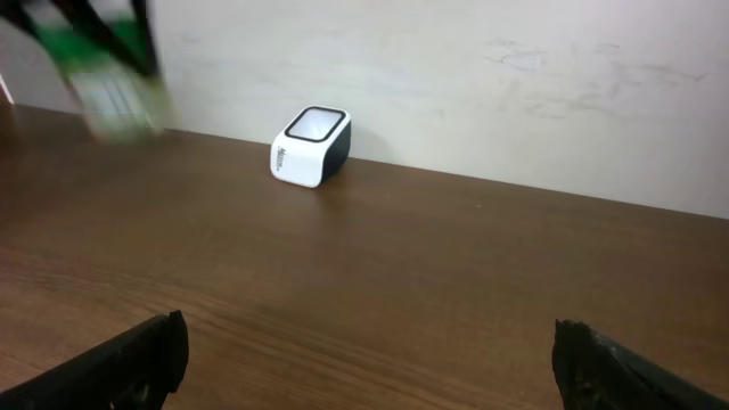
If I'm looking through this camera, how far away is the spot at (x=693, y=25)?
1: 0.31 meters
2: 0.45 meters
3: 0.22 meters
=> 2
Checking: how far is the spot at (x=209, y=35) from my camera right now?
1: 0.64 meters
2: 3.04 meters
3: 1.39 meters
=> 1
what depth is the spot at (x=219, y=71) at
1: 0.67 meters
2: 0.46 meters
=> 1
